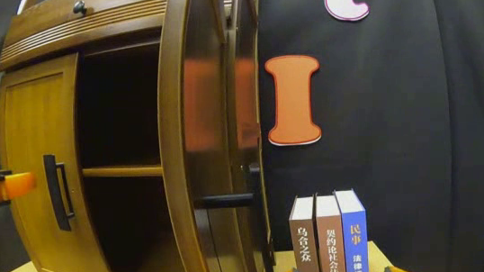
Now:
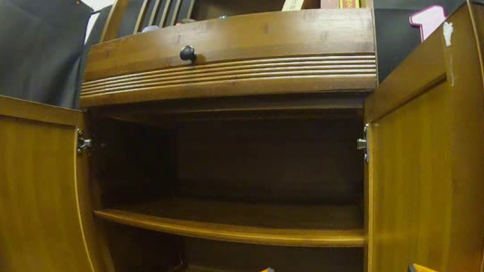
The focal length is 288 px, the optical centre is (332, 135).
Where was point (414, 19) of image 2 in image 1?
out of view
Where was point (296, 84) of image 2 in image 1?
[159, 20]
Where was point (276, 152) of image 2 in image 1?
hidden
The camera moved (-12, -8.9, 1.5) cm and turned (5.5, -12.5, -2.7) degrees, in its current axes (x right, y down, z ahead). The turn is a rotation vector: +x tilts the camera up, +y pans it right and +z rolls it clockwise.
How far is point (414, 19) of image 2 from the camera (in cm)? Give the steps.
Same point in image 1: out of view, so can't triangulate
Estimated depth ≈ 96.8 cm
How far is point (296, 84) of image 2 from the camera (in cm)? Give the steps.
Same point in image 1: (159, 20)
Lens distortion: too large to triangulate
Estimated depth ≈ 39.9 cm
